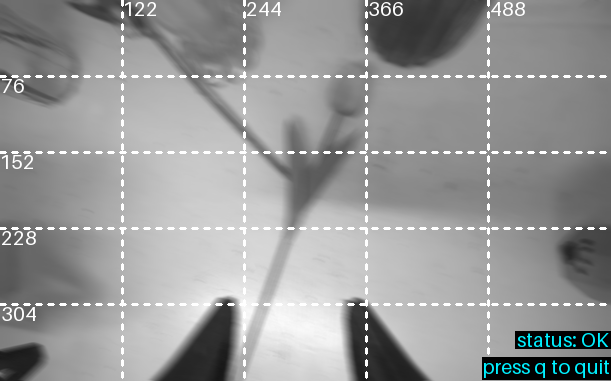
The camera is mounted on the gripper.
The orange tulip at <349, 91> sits 20.0 cm from the camera.
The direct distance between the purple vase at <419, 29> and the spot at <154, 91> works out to 28.4 cm.
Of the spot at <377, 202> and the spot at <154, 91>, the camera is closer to the spot at <377, 202>.
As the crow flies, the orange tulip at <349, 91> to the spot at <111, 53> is 29.7 cm.
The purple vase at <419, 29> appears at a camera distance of 17.9 cm.
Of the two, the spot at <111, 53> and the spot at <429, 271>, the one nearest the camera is the spot at <429, 271>.
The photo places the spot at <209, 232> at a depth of 23.7 cm.
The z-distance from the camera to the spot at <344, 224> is 22.1 cm.
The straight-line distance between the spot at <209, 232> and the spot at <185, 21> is 18.6 cm.
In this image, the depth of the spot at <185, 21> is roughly 18.0 cm.
